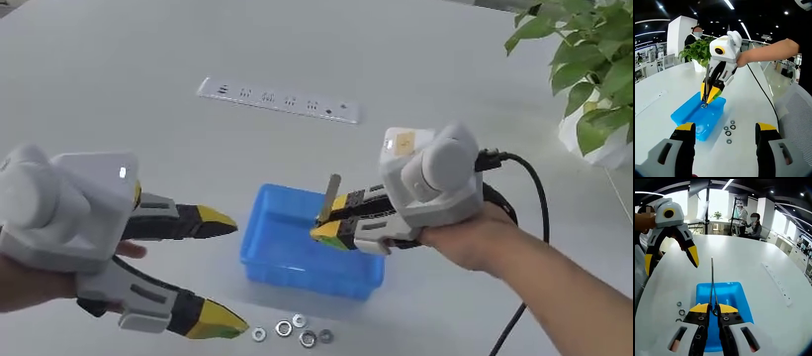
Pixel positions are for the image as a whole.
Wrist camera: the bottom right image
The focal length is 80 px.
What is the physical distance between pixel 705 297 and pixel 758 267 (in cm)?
30.8

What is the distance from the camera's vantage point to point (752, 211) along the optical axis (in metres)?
3.229

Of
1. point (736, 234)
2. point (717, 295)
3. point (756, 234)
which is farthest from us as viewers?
point (736, 234)

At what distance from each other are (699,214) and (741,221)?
5.083 ft

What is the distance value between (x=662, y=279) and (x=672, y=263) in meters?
0.105

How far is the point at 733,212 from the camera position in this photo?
1507mm

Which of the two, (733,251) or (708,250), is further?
(733,251)

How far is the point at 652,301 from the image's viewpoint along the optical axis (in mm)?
153

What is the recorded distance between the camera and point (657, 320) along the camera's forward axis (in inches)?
4.67

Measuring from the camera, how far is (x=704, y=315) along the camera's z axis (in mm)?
71

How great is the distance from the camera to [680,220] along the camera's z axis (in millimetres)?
143

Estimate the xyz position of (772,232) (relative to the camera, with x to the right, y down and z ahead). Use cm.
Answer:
(208.5, -141.6, 253.7)

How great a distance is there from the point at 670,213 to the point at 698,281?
0.761ft

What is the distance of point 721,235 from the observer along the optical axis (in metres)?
0.720

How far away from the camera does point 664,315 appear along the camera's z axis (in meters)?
0.140

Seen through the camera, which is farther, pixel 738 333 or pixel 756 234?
pixel 756 234

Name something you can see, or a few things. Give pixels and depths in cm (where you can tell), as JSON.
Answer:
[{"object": "container", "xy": [729, 296], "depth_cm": 23.2}, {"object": "tweezers", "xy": [712, 275]}]

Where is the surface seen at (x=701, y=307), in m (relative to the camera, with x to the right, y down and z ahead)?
(-0.028, 0.053, 0.090)
